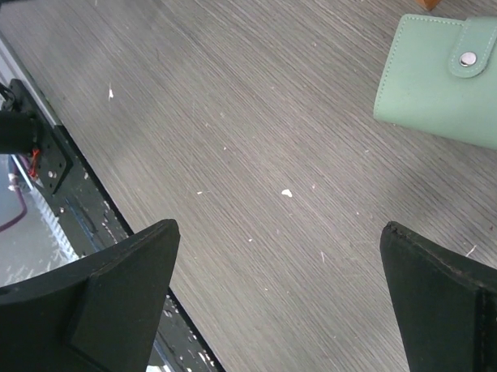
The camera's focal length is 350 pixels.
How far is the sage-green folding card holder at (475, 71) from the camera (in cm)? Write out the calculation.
Real size ≈ 7.7 cm
Edges: (460, 140), (491, 17)
Size in pixels = √((491 - 460)² + (140 - 17)²) = 127 px
Distance from the camera = focal length · real size / size in pixels = 350 · 7.7 / 127 = 21.2 cm
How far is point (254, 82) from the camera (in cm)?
33.1
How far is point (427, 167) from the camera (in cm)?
25.9
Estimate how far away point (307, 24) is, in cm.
30.1
